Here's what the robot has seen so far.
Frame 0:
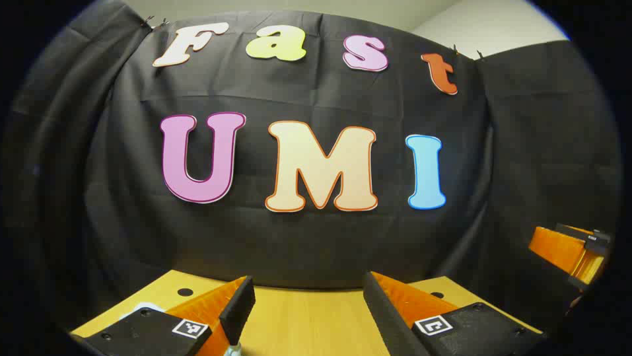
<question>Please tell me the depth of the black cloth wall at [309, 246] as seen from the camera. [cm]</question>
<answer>59.4 cm</answer>
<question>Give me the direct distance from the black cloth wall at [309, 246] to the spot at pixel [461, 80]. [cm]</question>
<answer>92.5 cm</answer>
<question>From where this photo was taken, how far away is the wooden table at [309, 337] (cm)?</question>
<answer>38.3 cm</answer>
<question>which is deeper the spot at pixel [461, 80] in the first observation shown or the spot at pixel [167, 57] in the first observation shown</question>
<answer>the spot at pixel [461, 80] in the first observation shown</answer>
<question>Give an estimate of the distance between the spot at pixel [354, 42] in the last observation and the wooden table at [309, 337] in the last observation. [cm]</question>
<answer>100.9 cm</answer>
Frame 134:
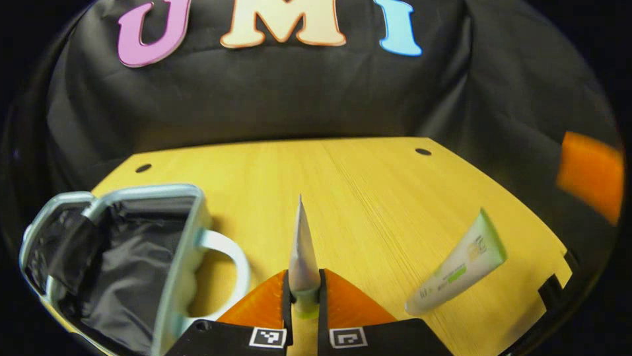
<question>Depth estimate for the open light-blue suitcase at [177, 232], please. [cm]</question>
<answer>25.2 cm</answer>
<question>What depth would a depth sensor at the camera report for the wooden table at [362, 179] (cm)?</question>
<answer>44.0 cm</answer>
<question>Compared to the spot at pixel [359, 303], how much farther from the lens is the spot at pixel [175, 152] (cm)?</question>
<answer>47.2 cm</answer>
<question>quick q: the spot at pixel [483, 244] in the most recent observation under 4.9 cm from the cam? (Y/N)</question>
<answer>N</answer>
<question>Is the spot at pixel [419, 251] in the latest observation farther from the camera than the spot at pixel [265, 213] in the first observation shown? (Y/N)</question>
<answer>N</answer>
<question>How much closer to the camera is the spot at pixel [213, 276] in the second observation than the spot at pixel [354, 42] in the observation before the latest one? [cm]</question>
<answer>36.8 cm</answer>
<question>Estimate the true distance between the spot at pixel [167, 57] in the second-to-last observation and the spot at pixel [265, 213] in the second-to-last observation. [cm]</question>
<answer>75.3 cm</answer>
